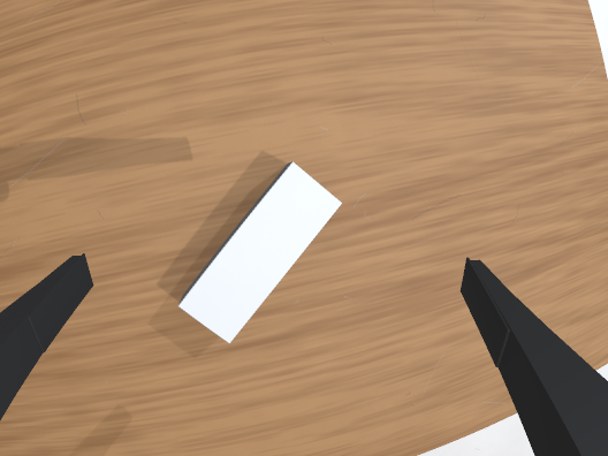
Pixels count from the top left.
Tell me how far it is between the block at pixel [259, 252] and the surface at [58, 401]. Give it in mm. A rough figure will do. Number only. -> 150
Could you estimate how far the surface at [286, 340] is from the camera? Give it in mm. A rough figure will do. Number only. -> 218
Which one is farther, camera-wise: the block at pixel [259, 252] or the surface at [457, 169]? -> surface at [457, 169]
Estimate how far from the lens the surface at [58, 401] is. Give it in mm. A rough figure will do. Number only. -> 201
Measure the surface at [65, 425] to the surface at [275, 53], straight line. Give it in mm. A rough figure will do. Number only. -> 238
Along the viewing direction, how far away is the surface at [65, 425]? Give it in mm. A rough figure will do. Number only. -> 203
